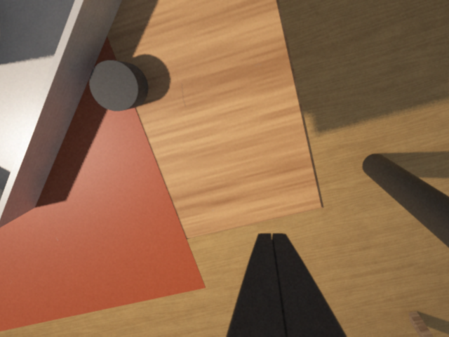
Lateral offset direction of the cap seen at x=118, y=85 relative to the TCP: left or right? Left.
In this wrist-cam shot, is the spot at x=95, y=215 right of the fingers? No.
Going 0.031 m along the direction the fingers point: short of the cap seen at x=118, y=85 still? Yes.
